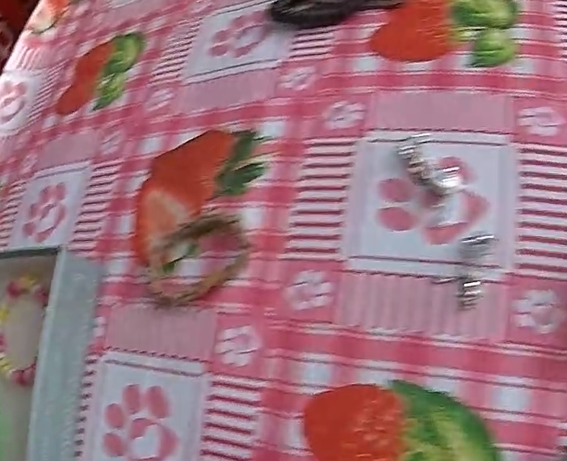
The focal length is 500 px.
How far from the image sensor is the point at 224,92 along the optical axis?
0.30 meters

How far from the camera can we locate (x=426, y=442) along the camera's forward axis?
0.573 feet

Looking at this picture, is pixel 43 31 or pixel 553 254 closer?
pixel 553 254

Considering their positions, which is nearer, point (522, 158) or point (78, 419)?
point (522, 158)

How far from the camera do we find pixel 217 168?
27.1 cm

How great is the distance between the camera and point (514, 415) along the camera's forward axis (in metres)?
0.17

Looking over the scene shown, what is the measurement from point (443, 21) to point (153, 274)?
0.700 ft

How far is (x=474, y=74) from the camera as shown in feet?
0.78

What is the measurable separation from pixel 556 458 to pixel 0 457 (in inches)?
12.15

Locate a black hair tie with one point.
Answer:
(322,2)

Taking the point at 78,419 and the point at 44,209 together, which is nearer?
the point at 78,419

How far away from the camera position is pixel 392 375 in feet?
0.63

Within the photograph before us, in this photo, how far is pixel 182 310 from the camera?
0.24 m

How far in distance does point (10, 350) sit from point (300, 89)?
236 millimetres

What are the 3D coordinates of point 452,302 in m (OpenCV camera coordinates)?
(0.069, 0.028, 0.194)

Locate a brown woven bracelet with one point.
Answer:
[197, 260]

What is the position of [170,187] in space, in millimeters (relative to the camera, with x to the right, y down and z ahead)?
(-64, -26, 281)

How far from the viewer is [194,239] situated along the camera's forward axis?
258 mm

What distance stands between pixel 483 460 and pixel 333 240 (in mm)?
116
